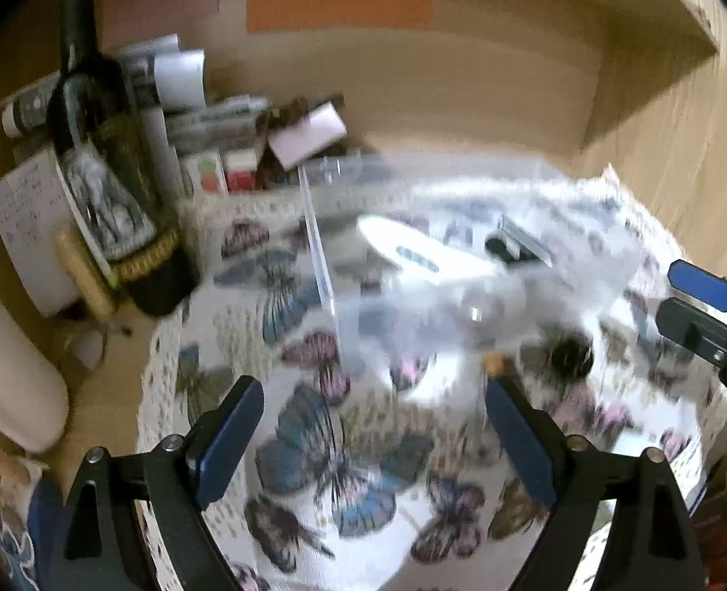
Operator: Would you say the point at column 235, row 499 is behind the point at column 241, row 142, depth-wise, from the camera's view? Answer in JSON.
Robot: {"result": false}
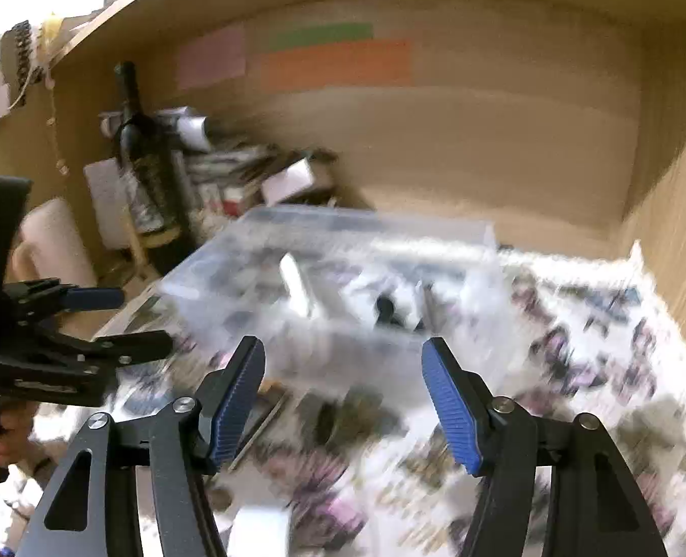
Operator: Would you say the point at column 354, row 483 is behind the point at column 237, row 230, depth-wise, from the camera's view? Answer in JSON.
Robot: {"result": false}
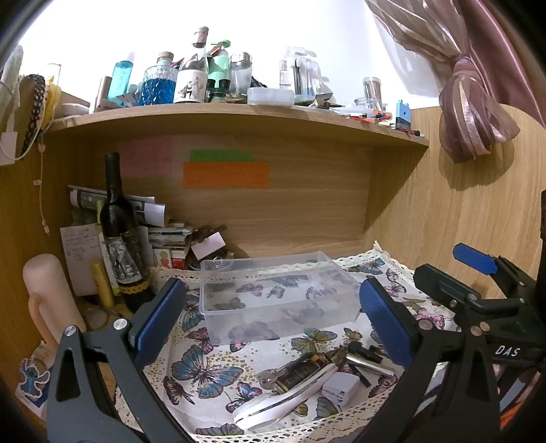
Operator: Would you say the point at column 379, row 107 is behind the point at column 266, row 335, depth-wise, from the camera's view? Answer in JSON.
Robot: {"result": true}
